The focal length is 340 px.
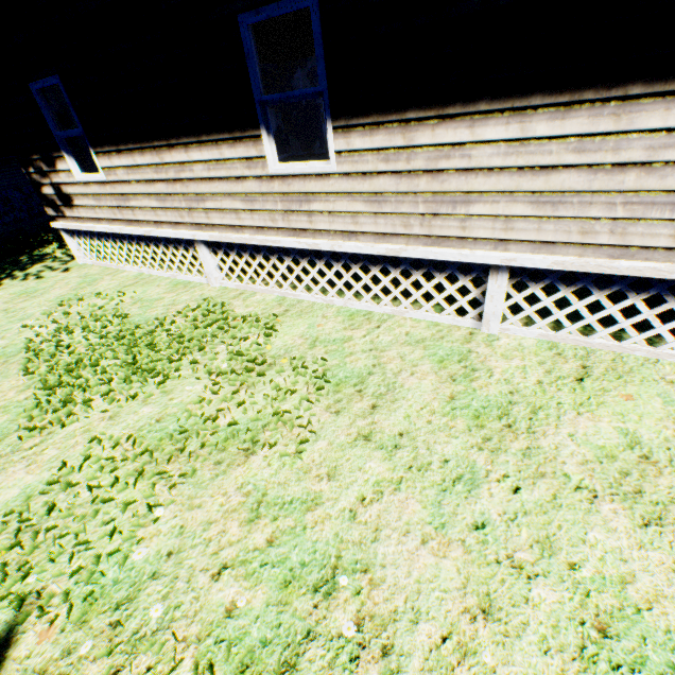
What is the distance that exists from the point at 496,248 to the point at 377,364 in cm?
186

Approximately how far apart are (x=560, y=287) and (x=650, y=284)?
2.42ft

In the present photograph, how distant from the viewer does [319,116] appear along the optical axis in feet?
45.0

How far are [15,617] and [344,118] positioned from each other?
16.9 ft

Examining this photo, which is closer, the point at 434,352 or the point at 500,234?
the point at 500,234

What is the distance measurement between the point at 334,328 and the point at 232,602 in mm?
3304

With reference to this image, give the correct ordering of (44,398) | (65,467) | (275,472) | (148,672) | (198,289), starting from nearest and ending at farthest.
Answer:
(148,672) < (275,472) < (65,467) < (44,398) < (198,289)

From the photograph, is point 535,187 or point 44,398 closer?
point 535,187

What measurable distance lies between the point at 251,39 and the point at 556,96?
3259 mm

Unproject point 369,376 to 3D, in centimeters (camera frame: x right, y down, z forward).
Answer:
(38, 45, 396)

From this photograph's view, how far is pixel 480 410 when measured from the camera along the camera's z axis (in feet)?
11.0

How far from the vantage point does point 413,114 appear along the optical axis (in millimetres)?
3453

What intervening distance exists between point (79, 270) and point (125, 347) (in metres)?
5.10

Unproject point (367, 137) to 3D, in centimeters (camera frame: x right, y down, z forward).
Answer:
(34, -222, 378)

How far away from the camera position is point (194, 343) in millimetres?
4891

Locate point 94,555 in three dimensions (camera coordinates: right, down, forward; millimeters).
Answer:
(-1825, 1642, 2547)

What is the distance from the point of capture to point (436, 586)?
7.24 ft

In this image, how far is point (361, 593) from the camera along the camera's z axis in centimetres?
222

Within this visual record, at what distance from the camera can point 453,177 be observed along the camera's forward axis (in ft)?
11.8

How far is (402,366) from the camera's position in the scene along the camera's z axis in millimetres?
4030

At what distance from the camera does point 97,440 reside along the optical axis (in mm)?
3514

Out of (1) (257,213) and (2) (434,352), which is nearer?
(2) (434,352)

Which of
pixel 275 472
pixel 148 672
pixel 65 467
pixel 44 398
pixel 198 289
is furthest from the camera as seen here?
pixel 198 289
